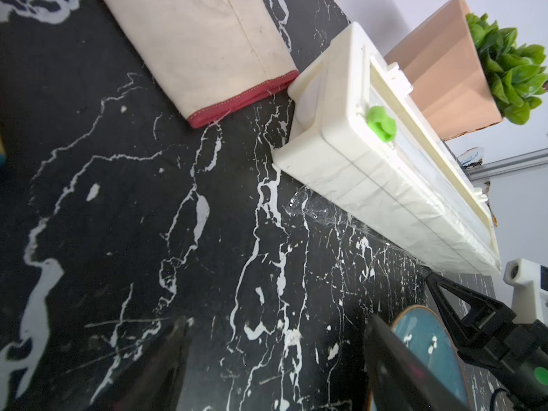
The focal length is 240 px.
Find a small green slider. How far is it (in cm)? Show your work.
Location: (380, 122)
Edges: (369, 109), (394, 137)
Apparent span = √((394 - 369)² + (137 - 109)²) = 38 px
True span ≈ 2.2 cm
Distance = focal length × true span / apparent span = 240 × 2.2 / 38 = 13.9 cm
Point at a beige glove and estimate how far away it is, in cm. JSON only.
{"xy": [205, 38], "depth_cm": 16.4}
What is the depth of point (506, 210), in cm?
63.2
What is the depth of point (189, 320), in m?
0.127
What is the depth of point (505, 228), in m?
0.622
